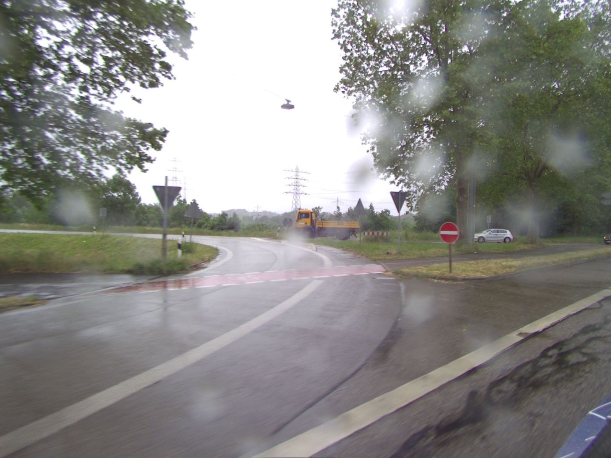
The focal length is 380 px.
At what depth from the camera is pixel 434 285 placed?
30.9ft

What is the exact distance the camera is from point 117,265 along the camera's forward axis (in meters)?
13.6

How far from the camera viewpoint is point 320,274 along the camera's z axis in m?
11.6

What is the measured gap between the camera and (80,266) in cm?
1280

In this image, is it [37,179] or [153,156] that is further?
[153,156]

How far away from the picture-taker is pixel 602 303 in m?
7.50

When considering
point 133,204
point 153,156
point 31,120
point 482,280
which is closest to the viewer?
point 482,280

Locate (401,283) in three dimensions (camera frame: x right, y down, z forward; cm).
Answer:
(279, 154, 1116)

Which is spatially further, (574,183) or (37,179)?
(574,183)

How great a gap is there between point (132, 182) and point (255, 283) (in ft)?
177

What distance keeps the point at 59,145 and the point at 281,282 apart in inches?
353

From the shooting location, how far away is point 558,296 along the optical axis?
26.8 feet

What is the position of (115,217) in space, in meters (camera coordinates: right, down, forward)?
(-28.40, -1.67, 55.96)

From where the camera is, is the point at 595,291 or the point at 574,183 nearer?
the point at 595,291

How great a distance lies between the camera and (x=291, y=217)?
35.2m

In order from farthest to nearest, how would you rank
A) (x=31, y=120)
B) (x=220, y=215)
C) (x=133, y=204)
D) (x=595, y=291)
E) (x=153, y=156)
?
(x=133, y=204) > (x=220, y=215) > (x=153, y=156) > (x=31, y=120) > (x=595, y=291)

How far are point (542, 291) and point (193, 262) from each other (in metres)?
12.0

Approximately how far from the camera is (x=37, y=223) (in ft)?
186

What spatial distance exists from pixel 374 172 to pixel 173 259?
37.7 ft

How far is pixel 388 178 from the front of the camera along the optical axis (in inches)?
800

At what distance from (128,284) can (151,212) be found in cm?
5062

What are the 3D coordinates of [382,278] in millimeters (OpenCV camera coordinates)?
(2136, 1332, 10596)

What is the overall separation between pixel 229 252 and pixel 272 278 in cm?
1044
